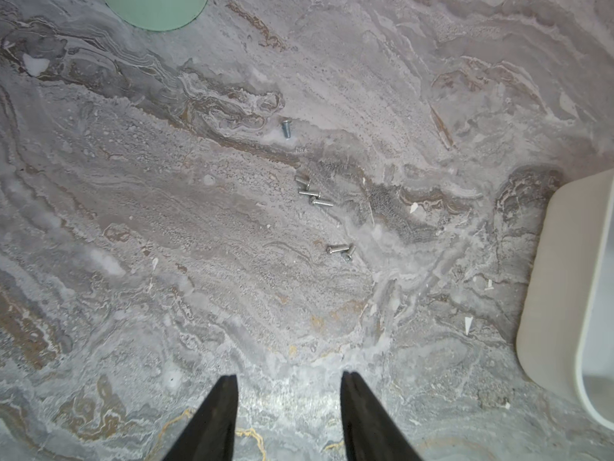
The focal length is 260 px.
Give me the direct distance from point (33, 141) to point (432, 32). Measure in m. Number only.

0.420

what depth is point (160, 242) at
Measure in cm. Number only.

22.7

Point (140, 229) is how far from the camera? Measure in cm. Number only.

22.4

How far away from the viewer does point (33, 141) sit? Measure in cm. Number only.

21.1

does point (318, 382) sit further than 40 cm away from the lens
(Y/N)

N

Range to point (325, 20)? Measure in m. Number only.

0.284

